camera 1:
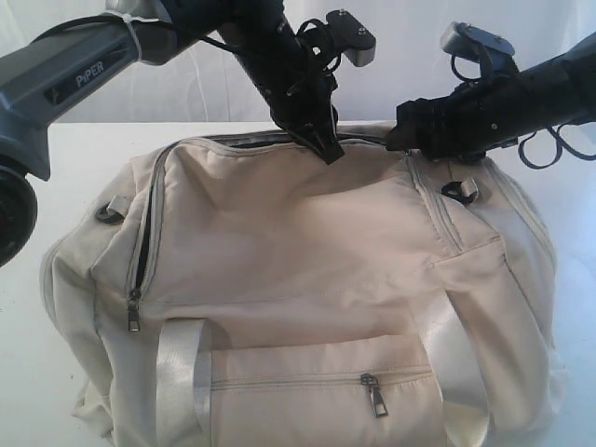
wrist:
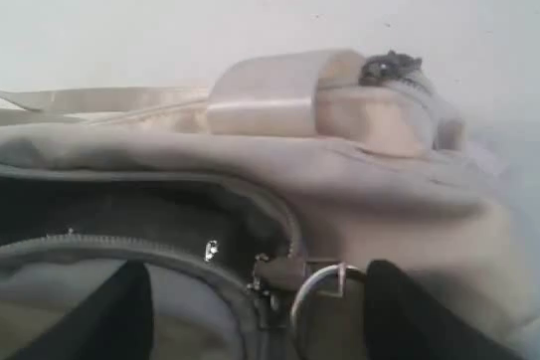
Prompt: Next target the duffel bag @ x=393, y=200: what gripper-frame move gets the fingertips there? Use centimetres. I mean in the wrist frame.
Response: 3.4 centimetres right, 2.3 centimetres up and 1.2 centimetres forward

